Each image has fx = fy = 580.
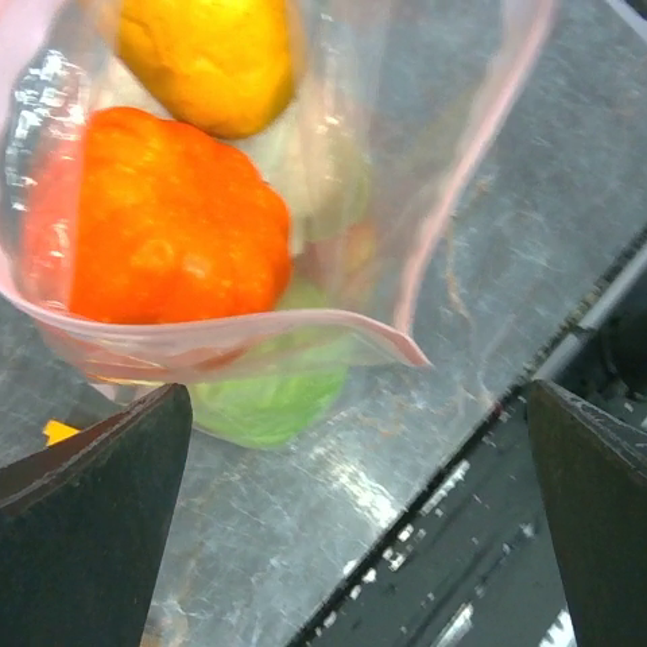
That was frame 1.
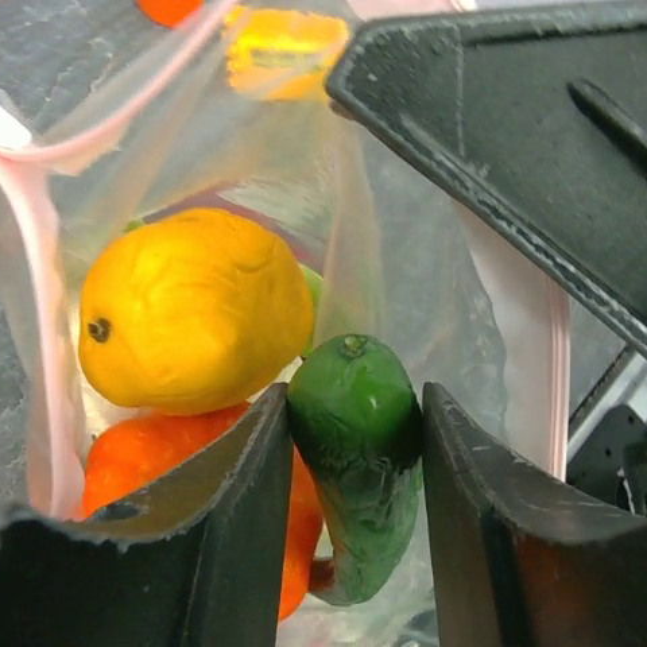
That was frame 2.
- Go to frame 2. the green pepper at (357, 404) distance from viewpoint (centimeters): 12.9
